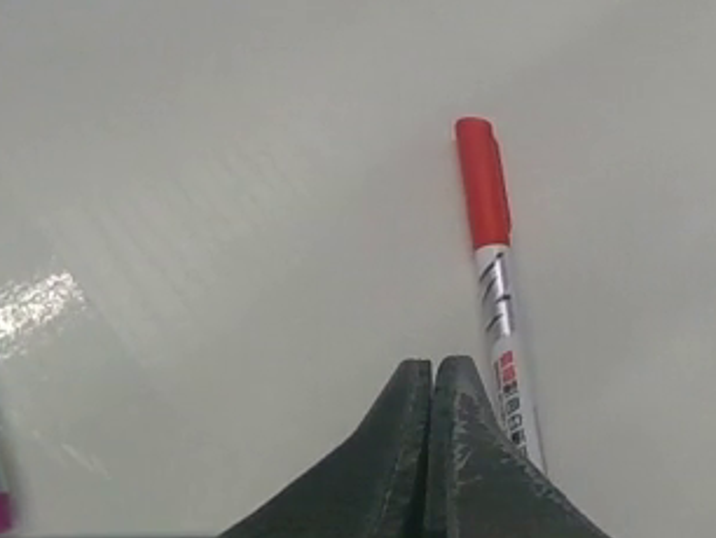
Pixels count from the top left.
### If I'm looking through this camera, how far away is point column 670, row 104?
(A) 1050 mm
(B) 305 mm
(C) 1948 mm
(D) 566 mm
(B) 305 mm

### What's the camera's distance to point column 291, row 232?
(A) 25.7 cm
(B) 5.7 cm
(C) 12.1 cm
(A) 25.7 cm

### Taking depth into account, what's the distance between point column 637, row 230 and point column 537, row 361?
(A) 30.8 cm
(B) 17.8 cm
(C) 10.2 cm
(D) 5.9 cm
(D) 5.9 cm

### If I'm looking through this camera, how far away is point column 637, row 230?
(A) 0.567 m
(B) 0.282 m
(B) 0.282 m

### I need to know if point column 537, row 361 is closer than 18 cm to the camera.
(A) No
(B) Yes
(A) No

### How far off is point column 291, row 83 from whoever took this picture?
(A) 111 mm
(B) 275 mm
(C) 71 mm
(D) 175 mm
(B) 275 mm

